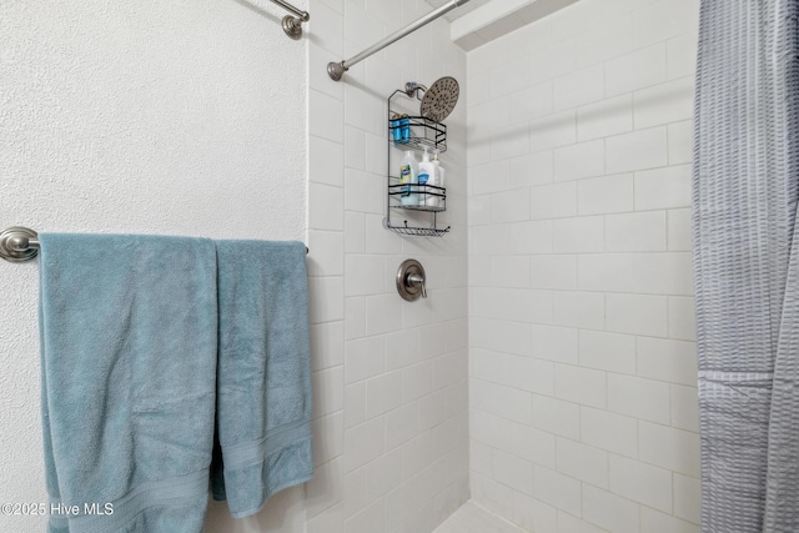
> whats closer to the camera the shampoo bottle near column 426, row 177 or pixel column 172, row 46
pixel column 172, row 46
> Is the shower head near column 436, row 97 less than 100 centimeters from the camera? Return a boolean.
False
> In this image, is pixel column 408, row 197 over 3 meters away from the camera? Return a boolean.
False
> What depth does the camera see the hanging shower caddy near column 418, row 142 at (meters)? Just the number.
1.707
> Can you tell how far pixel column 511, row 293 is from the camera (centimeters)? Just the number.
190.9
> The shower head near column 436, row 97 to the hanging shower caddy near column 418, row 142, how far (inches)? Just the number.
7.2
